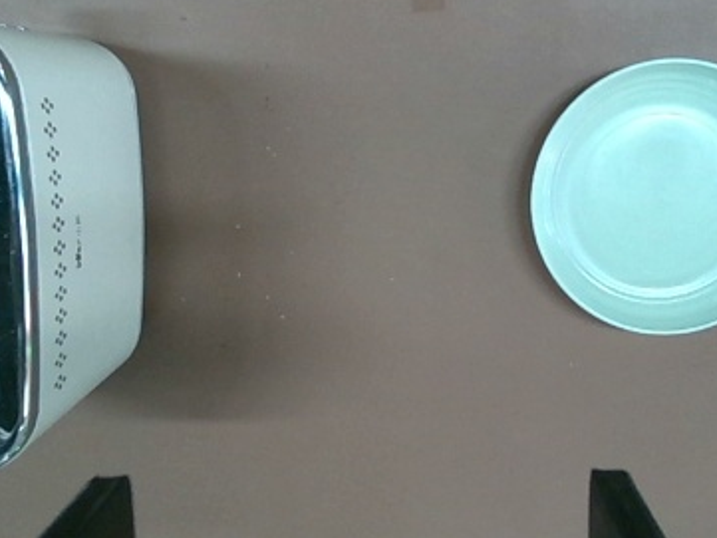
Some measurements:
How far is the spot at pixel (576, 362) to the spot at pixel (292, 467)? Report lengths in centimeters.

~23.6 centimeters

I'd like the distance from the camera to the spot at pixel (463, 76). Report lengths in centimeters.

~54.5 centimeters

How far does the camera sit from the spot at pixel (576, 362)? Report lengths in centimeters.

~58.6 centimeters

What is the depth separation between the spot at pixel (638, 102) and the spot at pixel (430, 453), the farther of the two? Report lengths in centimeters.

~8.2 centimeters

Has the spot at pixel (292, 467) got more than 30 centimeters of space between it and the camera? Reply YES or NO.

YES

